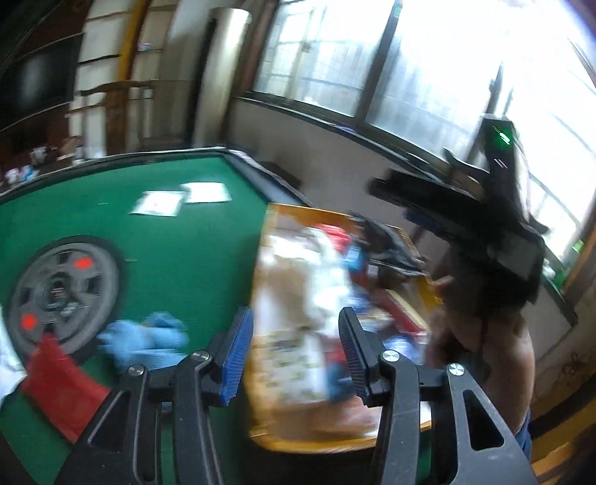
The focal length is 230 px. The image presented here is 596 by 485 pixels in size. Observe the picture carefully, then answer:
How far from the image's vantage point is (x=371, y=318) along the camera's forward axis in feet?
0.721

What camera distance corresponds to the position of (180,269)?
0.267 m

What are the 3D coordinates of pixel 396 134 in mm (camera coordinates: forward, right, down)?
(996, 534, -617)

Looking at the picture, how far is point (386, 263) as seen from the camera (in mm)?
260

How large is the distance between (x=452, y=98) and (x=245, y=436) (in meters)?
1.274

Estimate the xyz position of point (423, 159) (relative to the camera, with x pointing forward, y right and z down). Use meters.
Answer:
(0.848, 0.576, -0.417)

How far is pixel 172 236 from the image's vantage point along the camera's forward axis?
0.309 meters

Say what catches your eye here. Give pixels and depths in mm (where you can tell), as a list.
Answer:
- green table (186, 254): 290 mm
- white cloth (324, 269)
- blue cloth (145, 341): 159 mm

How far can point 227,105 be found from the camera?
1771mm

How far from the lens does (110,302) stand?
196 mm

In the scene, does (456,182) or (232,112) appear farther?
(232,112)

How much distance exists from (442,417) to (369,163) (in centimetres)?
106.7

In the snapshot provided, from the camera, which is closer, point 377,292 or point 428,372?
point 428,372

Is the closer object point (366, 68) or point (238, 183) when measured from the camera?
point (238, 183)

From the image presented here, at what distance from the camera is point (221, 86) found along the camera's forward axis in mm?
1562

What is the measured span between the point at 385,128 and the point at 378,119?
6.6cm

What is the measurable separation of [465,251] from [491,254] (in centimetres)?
1.6

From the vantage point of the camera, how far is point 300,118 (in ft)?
3.994
